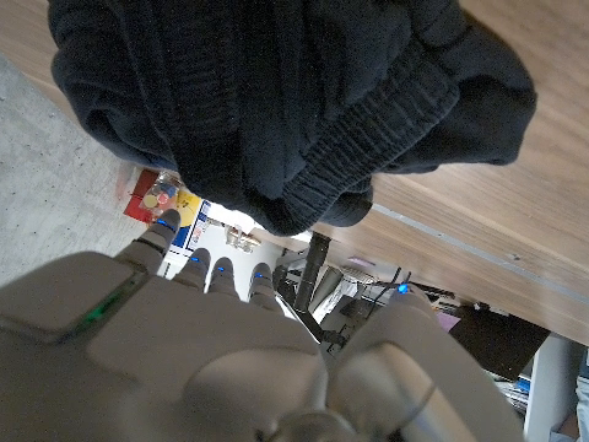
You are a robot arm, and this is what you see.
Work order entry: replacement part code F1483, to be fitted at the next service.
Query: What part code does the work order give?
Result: The work order gives the part code F1483.
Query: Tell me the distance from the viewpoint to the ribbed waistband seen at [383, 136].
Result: 5.2 inches
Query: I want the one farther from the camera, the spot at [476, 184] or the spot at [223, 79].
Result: the spot at [476, 184]
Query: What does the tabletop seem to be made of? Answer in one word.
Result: Wood
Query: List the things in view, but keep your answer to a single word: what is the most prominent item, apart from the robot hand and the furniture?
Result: Clothing
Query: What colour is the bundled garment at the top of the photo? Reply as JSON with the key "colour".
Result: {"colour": "black"}
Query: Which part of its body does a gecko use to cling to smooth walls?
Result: Its toe pads
